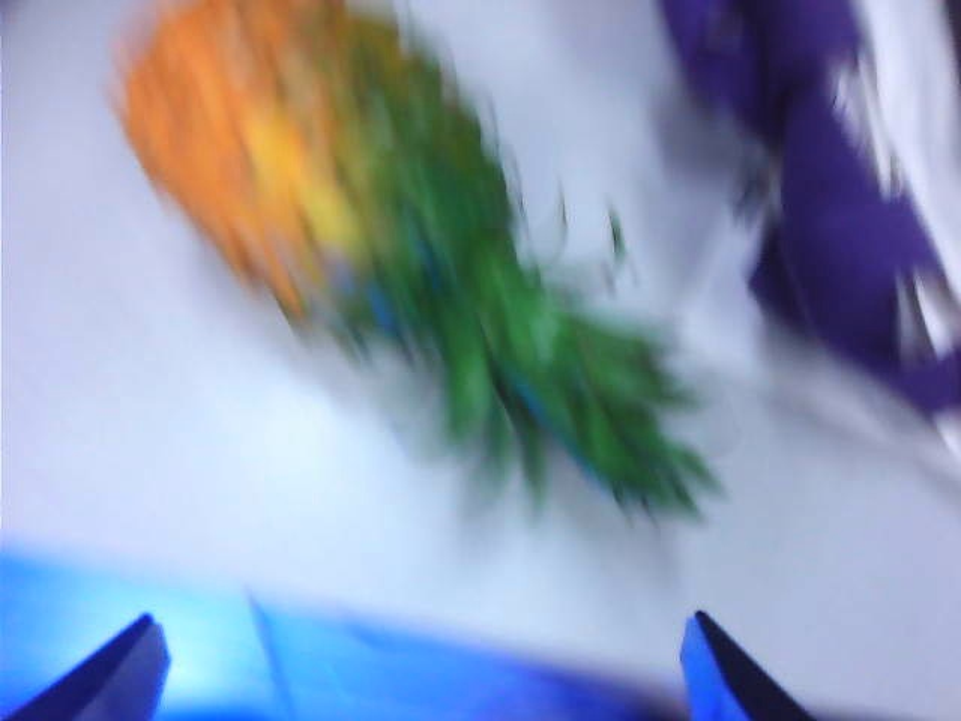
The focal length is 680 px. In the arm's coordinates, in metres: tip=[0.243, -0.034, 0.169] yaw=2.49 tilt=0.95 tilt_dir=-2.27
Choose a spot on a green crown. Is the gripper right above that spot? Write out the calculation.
Green crown: at (556, 391)
Where the gripper would land: (434, 635)
Gap right in the picture ~ 0.033 m
Gap up in the picture ~ 0.068 m
Picture right, in the arm's axes = (cos(yaw), sin(yaw)) = (cos(2.49), sin(2.49)) = (-0.795, 0.606)
Picture up, in the arm's axes = (-sin(yaw), cos(yaw)) = (-0.606, -0.795)
Move = gap right * picture right + gap up * picture up = 0.033 * (-0.795, 0.606) + 0.068 * (-0.606, -0.795) = (-0.067, -0.034) m
Target = tip + move = (0.243, -0.034) + (-0.067, -0.034) = (0.176, -0.068) m
Length of the move = sqrt((-0.067)**2 + (-0.034)**2) = 0.075 m
Lined up (within 0.02 m)? 0.075 >= 0.02, so no
